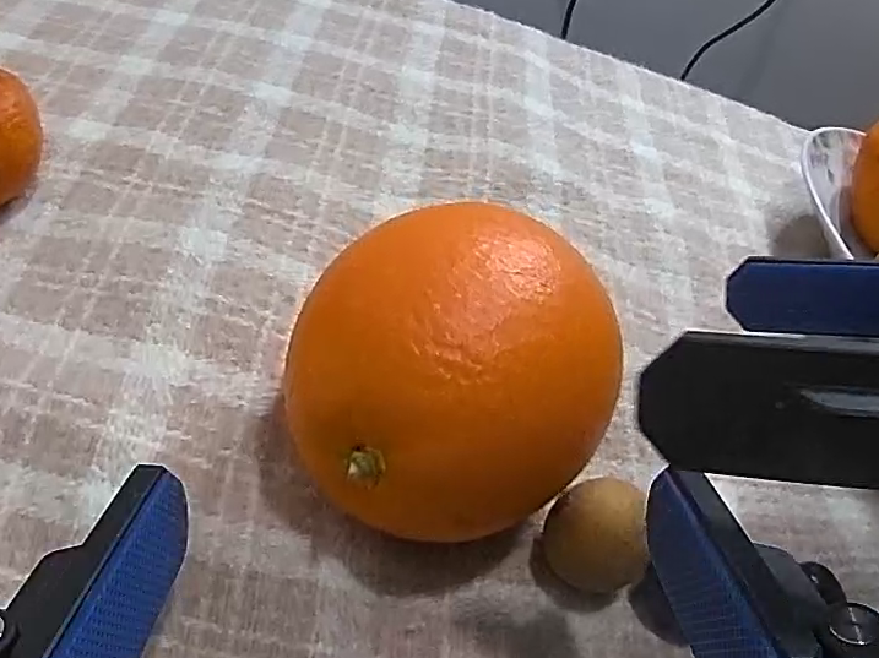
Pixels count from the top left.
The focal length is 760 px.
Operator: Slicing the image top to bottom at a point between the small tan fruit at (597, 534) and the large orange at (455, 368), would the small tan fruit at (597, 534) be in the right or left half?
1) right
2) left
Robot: 1
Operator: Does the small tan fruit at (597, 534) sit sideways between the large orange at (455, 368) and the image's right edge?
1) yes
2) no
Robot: 1
